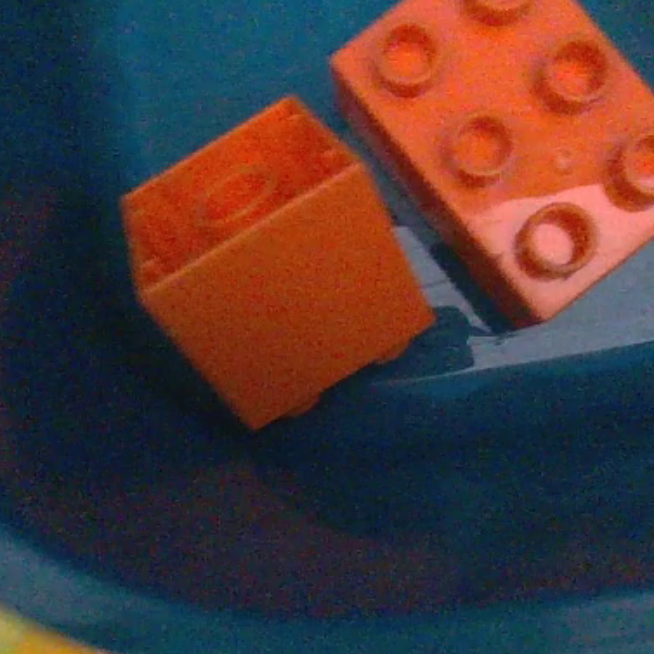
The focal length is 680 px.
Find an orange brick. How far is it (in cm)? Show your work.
Position in the image: (540, 156)
Opposite edges: (419, 205), (616, 49)
Apparent span = √((616 − 419)² + (205 − 49)²) = 251 px
True span ≈ 3.4 cm
Depth = focal length × true span / apparent span = 680 × 3.4 / 251 = 9.2 cm
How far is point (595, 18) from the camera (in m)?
0.112
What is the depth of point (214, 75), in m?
0.114
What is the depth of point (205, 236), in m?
0.093
